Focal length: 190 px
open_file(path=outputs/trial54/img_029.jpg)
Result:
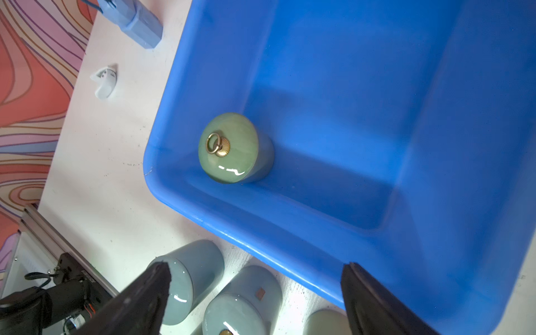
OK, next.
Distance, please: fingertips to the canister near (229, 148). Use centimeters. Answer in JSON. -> {"result_cm": 14.2}
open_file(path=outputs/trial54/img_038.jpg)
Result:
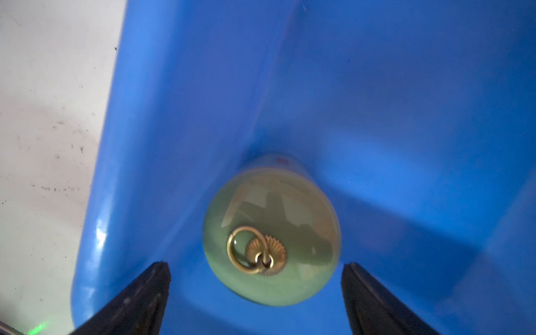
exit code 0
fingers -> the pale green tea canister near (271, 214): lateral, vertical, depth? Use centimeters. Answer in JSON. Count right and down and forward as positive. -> {"right_cm": 0.6, "down_cm": -2.5, "forward_cm": 1.3}
